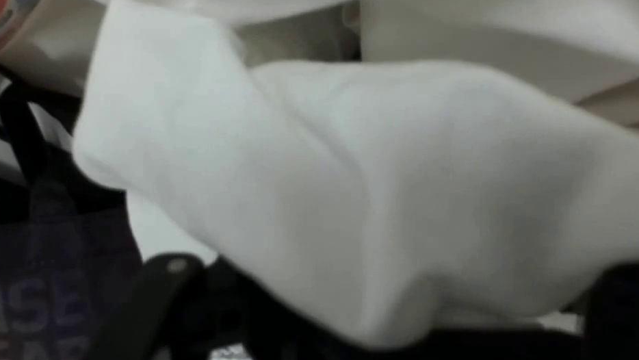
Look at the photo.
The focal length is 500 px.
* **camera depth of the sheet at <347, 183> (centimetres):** 11.0
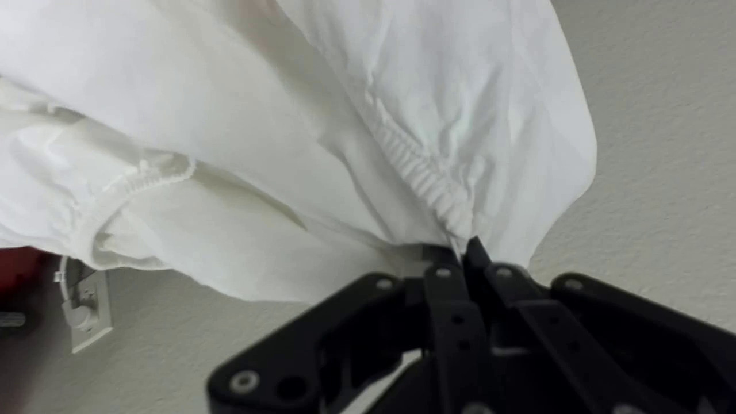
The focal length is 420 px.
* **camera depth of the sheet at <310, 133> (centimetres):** 15.2
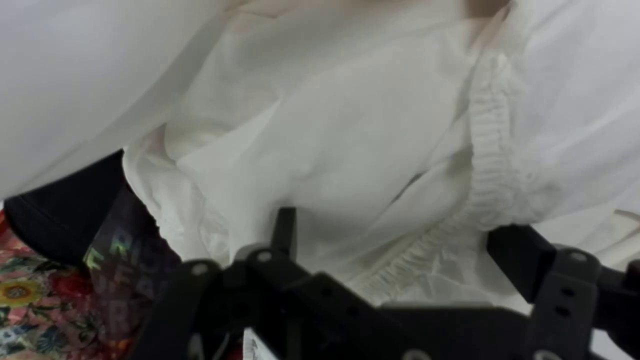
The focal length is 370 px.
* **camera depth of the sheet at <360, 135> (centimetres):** 14.4
